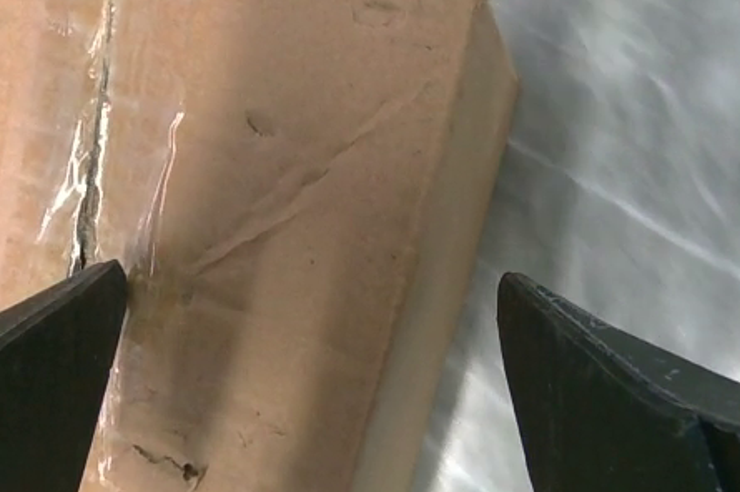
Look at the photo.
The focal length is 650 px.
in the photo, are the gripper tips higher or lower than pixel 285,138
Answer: lower
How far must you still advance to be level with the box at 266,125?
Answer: approximately 0.7 in
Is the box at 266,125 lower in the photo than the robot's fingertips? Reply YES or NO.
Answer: NO
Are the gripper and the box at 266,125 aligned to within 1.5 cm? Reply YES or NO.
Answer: NO
